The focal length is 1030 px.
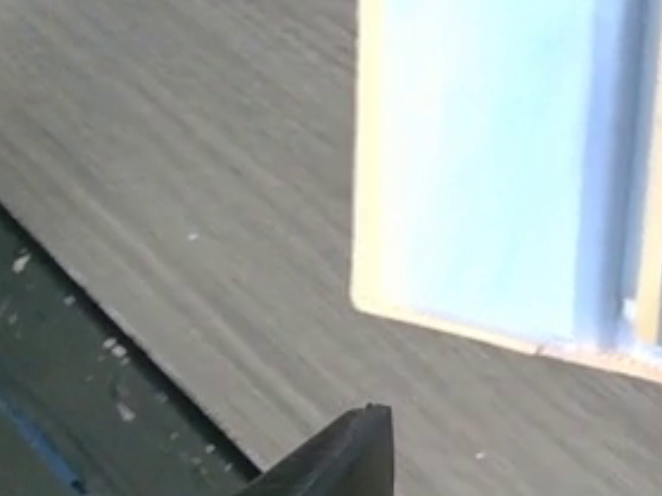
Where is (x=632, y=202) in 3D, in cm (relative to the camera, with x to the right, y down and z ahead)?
(6.2, -1.0, 20.6)

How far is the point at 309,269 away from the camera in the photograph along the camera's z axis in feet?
0.951

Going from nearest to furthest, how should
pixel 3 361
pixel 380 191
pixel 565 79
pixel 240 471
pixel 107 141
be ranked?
pixel 565 79
pixel 380 191
pixel 240 471
pixel 107 141
pixel 3 361

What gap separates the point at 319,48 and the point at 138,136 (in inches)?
3.20

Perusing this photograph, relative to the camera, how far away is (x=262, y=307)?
305 millimetres

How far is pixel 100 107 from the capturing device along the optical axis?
0.346 metres

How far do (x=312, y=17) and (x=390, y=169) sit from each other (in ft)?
0.179

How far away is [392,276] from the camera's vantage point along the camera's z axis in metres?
0.253

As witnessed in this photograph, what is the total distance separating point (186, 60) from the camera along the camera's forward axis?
31.4 cm

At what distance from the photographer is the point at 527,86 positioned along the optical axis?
0.697 ft

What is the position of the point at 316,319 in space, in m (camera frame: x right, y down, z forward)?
(-0.003, 0.020, 0.290)

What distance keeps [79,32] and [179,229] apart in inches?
2.84

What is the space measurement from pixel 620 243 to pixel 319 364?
4.33 inches

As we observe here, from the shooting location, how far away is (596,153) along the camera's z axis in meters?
0.206

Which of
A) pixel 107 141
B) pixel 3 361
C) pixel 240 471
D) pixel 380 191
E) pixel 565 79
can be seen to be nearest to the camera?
pixel 565 79

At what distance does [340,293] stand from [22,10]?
6.24 inches

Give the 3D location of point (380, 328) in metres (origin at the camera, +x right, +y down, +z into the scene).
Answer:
(0.014, 0.021, 0.275)

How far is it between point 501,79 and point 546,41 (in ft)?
0.042

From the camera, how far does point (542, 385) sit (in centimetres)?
23.9

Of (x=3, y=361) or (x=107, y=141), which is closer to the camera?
(x=107, y=141)

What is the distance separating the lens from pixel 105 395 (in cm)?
36.5

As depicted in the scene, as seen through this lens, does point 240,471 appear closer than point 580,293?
No

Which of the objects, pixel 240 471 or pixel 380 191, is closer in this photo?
pixel 380 191
